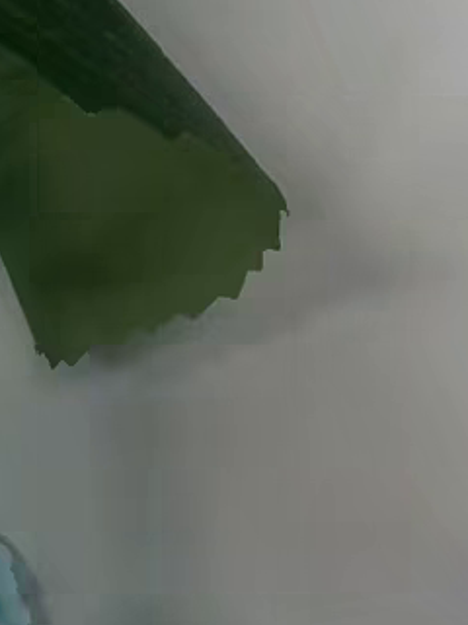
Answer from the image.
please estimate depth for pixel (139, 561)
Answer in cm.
Around 12.0 centimetres
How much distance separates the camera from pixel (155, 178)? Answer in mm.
Around 113 millimetres
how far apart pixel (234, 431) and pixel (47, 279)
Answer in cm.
Around 3.7 centimetres
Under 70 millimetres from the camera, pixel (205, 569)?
Nope
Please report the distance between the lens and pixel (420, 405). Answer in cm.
Around 10.7 centimetres
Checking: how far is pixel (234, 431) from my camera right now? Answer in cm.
Around 11.5 centimetres
